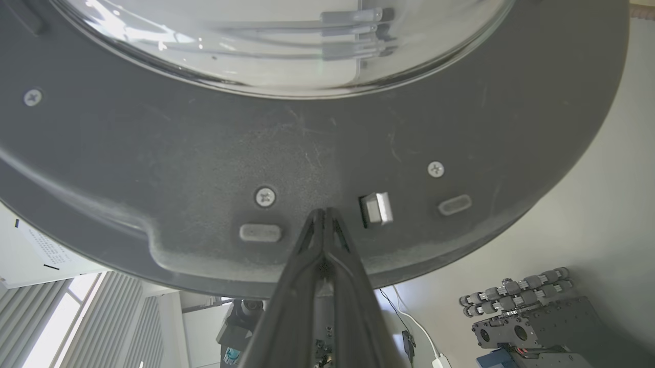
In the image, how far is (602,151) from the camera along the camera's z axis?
0.384m
